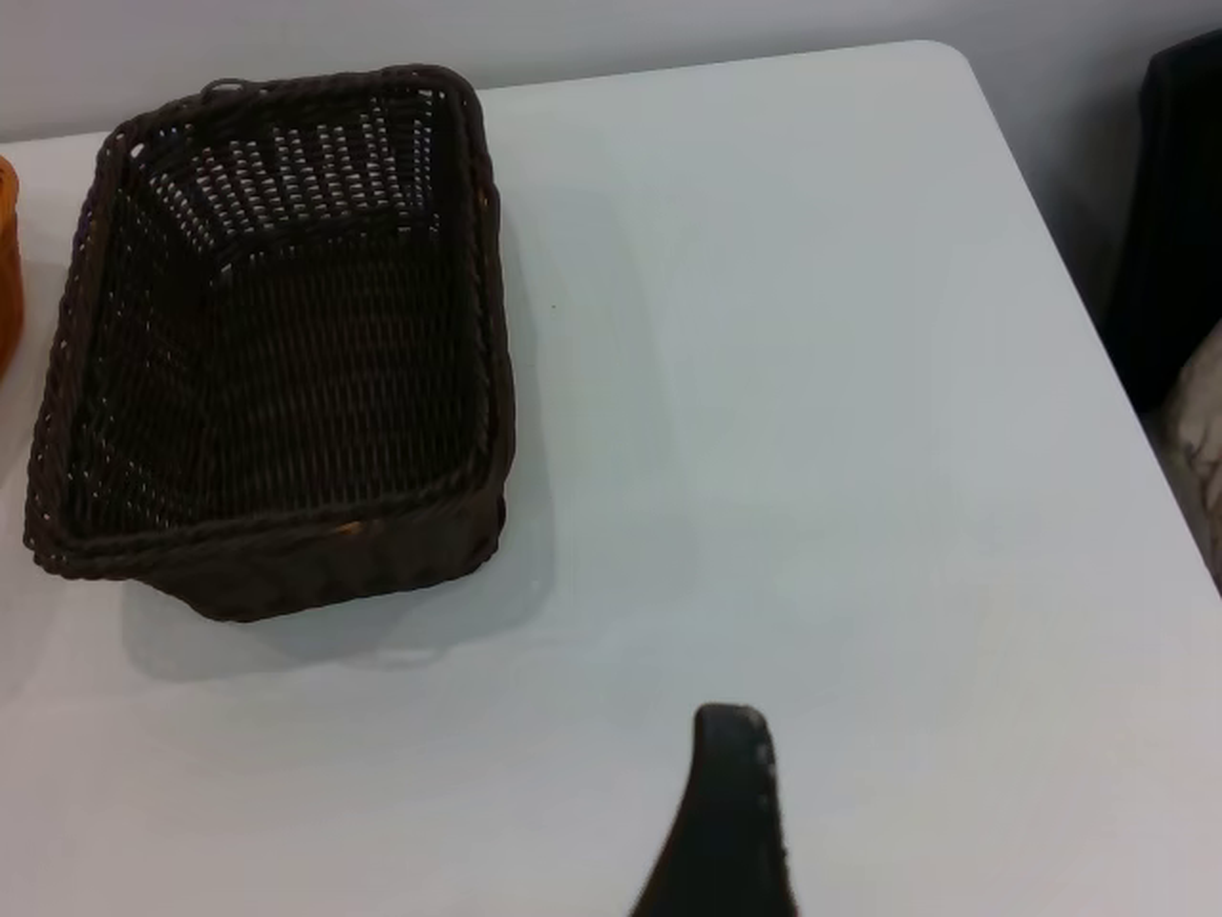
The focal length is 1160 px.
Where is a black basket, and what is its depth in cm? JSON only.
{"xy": [279, 333], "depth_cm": 61.1}
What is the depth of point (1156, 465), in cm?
54.5
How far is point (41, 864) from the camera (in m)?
0.47
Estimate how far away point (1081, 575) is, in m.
0.51
